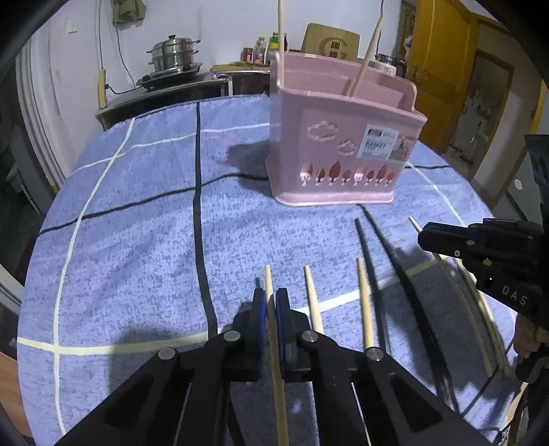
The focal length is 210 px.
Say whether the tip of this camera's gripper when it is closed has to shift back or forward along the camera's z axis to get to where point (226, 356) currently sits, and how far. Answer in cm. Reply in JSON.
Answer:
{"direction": "back", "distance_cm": 6.0}

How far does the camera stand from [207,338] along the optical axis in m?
0.12

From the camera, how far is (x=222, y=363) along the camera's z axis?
0.07m

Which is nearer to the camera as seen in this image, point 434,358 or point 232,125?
point 434,358

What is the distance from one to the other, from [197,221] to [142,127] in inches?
12.93

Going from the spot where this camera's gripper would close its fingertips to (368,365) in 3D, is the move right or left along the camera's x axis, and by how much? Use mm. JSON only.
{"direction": "right", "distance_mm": 34}

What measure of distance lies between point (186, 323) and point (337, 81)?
0.23 meters

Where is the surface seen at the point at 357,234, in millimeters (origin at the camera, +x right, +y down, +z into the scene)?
(78, -5, 183)

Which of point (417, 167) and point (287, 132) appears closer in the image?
point (287, 132)

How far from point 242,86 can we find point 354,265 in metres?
1.38

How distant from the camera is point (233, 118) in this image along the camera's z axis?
34.1 cm

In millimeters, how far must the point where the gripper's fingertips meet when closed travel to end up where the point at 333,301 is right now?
47

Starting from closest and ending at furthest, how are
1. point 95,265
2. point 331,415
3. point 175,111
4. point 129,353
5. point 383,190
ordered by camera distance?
point 331,415 < point 129,353 < point 95,265 < point 383,190 < point 175,111

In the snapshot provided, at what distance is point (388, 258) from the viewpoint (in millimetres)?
169

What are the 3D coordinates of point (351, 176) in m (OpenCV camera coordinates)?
(0.077, -0.062, 0.189)

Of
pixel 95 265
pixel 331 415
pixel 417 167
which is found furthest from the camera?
pixel 417 167

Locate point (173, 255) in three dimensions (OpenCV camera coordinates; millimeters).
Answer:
(-79, 12, 156)

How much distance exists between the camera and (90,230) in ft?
0.55

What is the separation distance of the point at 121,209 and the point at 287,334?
0.22m

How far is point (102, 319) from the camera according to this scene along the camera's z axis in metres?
0.12

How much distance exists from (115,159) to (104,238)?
0.19 m

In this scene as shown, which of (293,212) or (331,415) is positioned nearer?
(331,415)

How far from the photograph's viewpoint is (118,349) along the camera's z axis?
106 mm

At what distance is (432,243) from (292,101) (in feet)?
0.50

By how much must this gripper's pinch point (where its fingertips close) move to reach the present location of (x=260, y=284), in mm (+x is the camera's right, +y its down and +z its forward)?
(-8, -3, 19)

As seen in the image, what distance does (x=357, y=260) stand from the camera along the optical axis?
0.544 ft

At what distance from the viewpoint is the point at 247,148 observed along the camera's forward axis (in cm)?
26.8
